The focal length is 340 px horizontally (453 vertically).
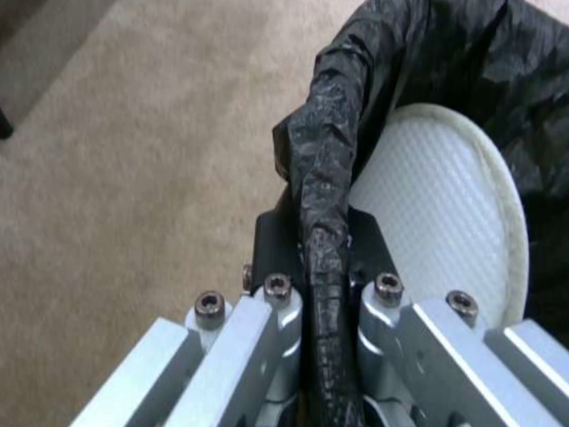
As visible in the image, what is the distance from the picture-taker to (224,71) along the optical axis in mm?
701

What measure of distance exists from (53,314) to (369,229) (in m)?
0.500

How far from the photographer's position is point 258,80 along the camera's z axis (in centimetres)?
70.9

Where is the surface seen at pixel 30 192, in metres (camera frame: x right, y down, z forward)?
(-0.401, -0.025, 0.524)

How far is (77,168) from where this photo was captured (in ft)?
1.820

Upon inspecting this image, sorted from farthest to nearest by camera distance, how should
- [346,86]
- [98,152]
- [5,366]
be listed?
[98,152], [5,366], [346,86]

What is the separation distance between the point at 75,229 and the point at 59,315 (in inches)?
4.00

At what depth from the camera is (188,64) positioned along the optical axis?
2.271 ft

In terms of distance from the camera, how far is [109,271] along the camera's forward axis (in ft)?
1.635

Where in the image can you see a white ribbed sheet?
(446, 215)

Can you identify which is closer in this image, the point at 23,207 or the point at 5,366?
the point at 5,366

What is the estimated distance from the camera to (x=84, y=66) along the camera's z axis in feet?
2.107

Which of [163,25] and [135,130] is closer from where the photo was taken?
[135,130]

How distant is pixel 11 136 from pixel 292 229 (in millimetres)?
645

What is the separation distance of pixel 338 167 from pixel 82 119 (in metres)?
0.623

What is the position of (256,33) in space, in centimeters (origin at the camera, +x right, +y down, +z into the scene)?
(-6.5, -30.8, 76.7)

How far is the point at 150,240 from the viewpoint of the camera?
528mm

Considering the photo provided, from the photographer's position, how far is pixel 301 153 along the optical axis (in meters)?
0.117

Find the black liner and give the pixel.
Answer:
[502, 75]
